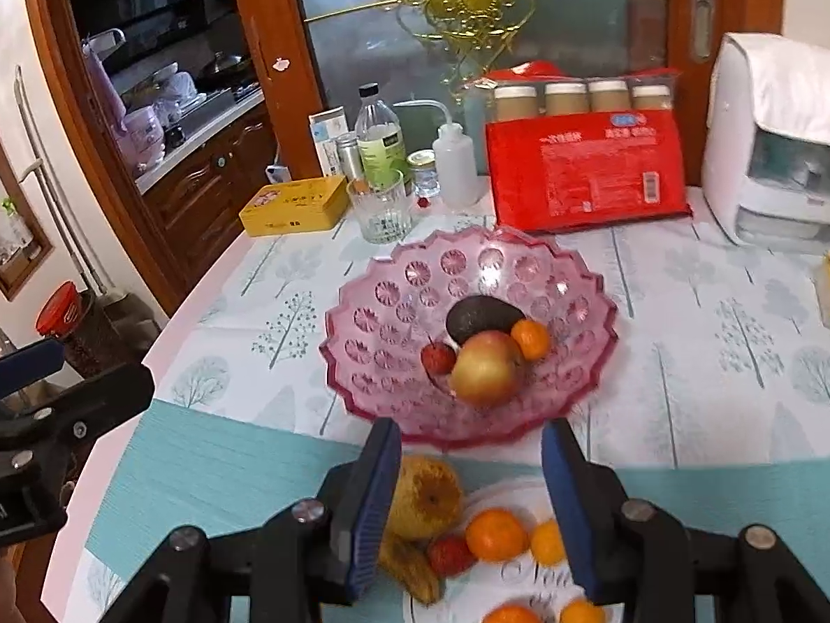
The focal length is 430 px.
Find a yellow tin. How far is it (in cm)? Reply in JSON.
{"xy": [295, 207], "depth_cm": 63.6}
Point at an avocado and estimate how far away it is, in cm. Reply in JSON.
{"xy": [480, 315], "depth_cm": 41.2}
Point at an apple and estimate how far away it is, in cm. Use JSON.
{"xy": [487, 371], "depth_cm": 35.4}
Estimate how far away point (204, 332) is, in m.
0.522
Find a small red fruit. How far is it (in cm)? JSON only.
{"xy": [438, 357], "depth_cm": 41.6}
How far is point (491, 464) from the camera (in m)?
0.360
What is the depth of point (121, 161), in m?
0.889
